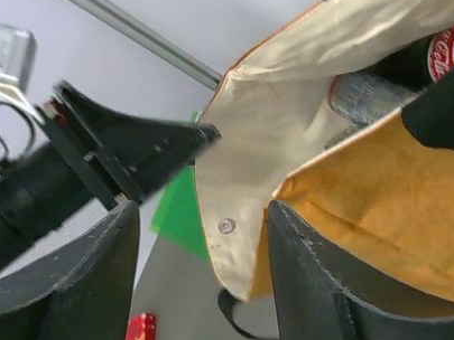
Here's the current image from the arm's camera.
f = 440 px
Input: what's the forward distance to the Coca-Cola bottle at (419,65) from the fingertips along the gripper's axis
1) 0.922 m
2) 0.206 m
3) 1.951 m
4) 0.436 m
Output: 2)
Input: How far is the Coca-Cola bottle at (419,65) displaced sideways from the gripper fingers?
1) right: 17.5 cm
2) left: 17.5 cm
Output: 1)
